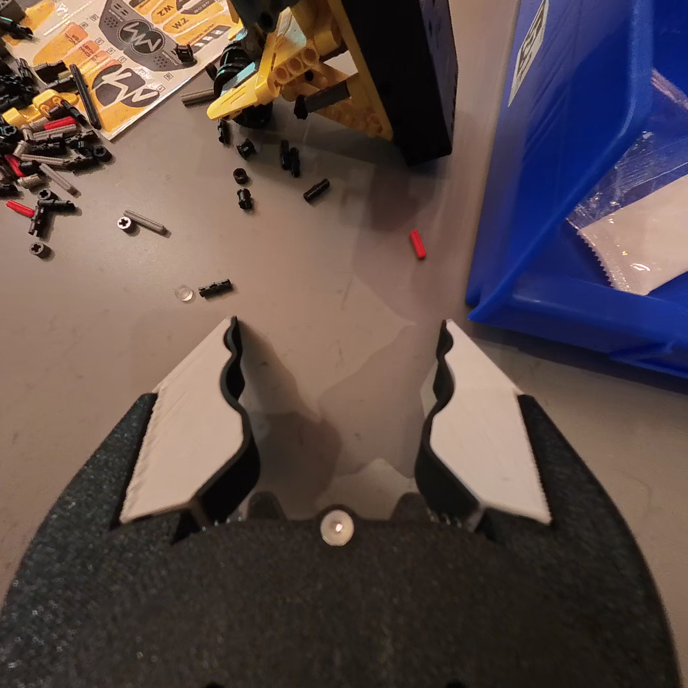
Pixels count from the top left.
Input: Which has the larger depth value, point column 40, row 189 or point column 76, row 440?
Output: point column 40, row 189
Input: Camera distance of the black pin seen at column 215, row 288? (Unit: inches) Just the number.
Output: 5.9
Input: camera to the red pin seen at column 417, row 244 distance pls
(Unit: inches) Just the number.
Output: 6.1
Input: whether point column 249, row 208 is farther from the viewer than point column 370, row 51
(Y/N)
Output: Y
